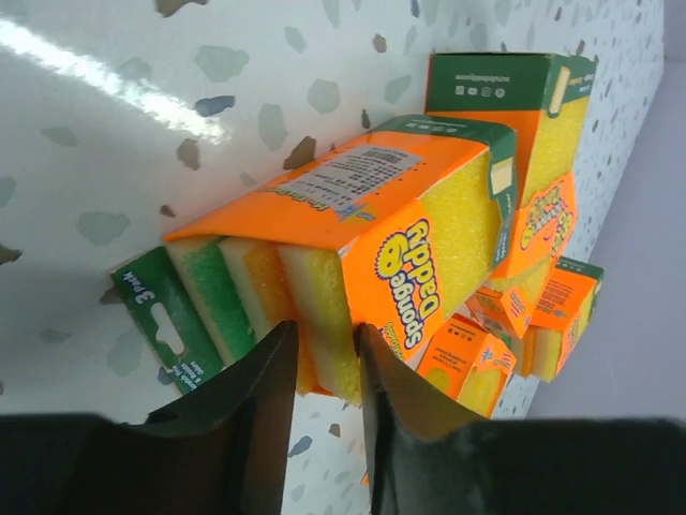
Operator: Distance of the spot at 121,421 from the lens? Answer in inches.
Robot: About 6.2 in.
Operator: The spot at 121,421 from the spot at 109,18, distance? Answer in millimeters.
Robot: About 138 mm.
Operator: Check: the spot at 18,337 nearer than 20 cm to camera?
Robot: Yep.
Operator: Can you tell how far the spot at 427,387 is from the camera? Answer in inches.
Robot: About 3.5 in.
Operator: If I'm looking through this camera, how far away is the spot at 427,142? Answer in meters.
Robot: About 0.180 m.
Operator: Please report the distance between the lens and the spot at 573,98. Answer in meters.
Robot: About 0.215 m.
